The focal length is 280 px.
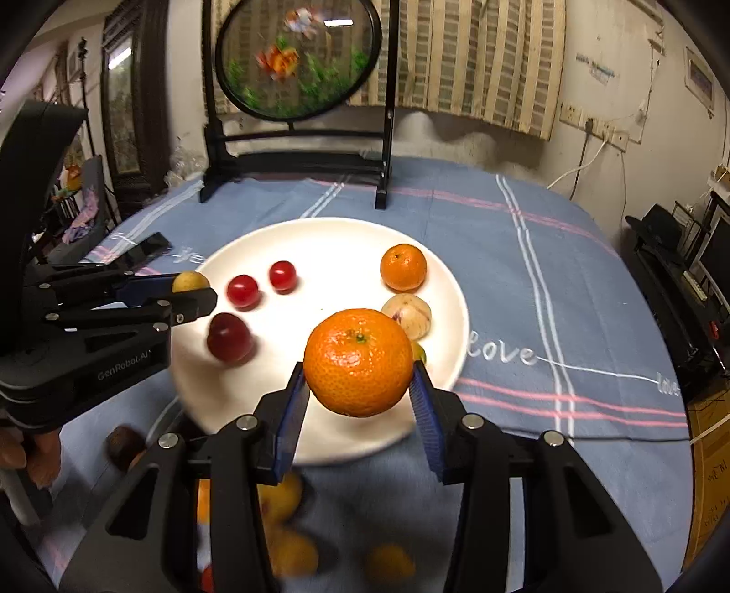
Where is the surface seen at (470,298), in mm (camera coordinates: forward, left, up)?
(264, -107, 0)

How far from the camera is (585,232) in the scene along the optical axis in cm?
36.5

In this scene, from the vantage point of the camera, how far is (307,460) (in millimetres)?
135

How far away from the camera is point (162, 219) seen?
1.284 feet

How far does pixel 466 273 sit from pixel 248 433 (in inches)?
10.81

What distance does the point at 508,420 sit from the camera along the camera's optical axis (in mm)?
173

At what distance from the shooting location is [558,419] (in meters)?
0.166

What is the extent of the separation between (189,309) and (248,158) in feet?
1.470

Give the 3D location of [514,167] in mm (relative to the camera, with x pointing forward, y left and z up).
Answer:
(877, -587, 500)

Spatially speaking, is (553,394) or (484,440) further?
(553,394)

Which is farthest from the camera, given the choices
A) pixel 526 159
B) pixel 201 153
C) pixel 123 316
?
pixel 201 153

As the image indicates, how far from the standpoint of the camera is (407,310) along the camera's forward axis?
0.212 m

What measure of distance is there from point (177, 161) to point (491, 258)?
63.82 inches

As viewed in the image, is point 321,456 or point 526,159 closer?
point 321,456

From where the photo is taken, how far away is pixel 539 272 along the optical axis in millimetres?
290

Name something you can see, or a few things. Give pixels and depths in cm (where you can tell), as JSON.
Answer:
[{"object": "blue tablecloth", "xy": [524, 273], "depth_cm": 28.9}, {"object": "striped curtain", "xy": [456, 59]}, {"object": "pale wall", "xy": [615, 54]}, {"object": "round screen", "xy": [299, 59], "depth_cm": 32.4}]

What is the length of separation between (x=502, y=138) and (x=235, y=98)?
90.3 cm

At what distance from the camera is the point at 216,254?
264 mm
